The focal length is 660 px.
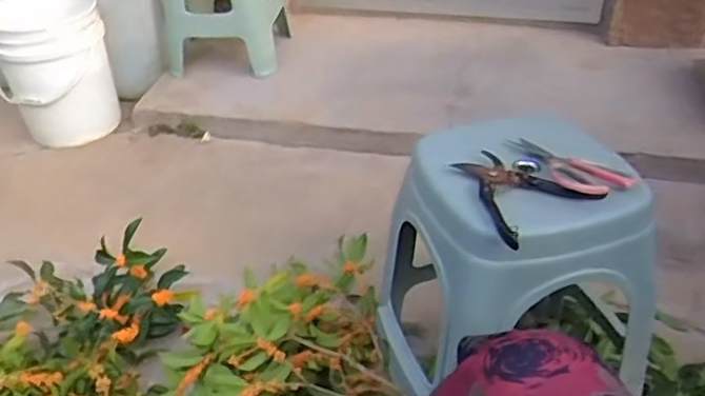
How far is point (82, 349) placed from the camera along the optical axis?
4.013ft

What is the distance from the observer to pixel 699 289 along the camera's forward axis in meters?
1.472

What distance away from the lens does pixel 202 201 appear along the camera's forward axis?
6.022ft

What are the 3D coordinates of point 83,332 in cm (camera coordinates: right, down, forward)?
(-50.5, 25.2, 124.6)

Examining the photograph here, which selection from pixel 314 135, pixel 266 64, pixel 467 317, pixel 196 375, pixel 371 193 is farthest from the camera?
pixel 266 64

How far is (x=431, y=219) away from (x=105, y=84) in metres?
1.580

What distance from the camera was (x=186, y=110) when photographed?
220.6 cm

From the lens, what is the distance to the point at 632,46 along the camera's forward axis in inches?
96.71

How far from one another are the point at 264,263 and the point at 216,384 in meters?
0.498

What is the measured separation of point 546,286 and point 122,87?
2.000m

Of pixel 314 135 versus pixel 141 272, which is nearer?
pixel 141 272

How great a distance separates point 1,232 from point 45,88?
0.483m

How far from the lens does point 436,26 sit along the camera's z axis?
2.755 meters

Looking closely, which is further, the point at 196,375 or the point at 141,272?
the point at 141,272

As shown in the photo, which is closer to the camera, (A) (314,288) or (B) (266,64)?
(A) (314,288)

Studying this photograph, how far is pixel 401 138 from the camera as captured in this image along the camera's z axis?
6.535 feet

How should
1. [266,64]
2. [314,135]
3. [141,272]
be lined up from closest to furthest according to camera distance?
[141,272], [314,135], [266,64]

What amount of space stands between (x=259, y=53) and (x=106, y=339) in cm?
150.0

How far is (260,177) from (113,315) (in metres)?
0.672

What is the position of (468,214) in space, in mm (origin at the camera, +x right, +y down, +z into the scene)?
(151, 21, 860)

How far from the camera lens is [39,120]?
6.797ft

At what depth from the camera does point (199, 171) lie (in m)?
1.994

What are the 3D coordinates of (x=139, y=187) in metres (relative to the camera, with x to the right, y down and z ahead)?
(-0.618, -0.029, 1.922)
